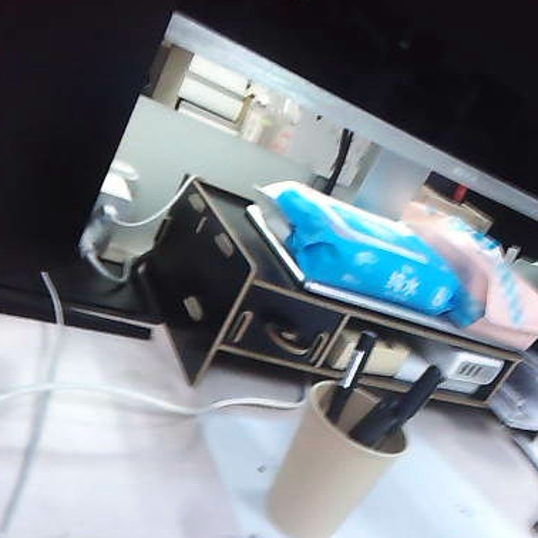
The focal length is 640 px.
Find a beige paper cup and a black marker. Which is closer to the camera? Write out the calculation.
Beige paper cup: pixel (326, 473), depth ≈ 41.0 cm
Black marker: pixel (367, 338), depth ≈ 45.7 cm
Comparison: 41.0 < 45.7
Closer: beige paper cup
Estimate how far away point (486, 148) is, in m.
0.620
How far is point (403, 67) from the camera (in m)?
0.539
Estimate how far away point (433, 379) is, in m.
0.437
